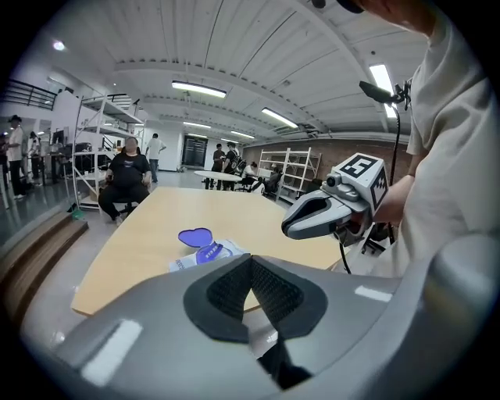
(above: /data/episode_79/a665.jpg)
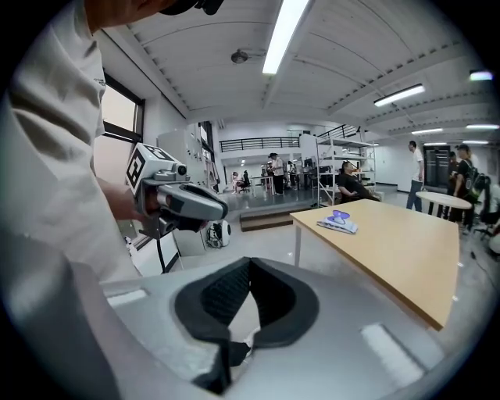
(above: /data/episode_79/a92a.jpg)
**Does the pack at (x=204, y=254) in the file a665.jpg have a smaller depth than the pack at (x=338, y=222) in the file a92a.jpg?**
Yes.

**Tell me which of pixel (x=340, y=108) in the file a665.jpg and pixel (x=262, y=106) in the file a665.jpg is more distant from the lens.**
pixel (x=262, y=106) in the file a665.jpg

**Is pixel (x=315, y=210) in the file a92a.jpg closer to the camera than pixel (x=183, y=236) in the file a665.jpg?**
No.

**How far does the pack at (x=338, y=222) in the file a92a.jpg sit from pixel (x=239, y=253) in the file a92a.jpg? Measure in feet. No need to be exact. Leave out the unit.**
5

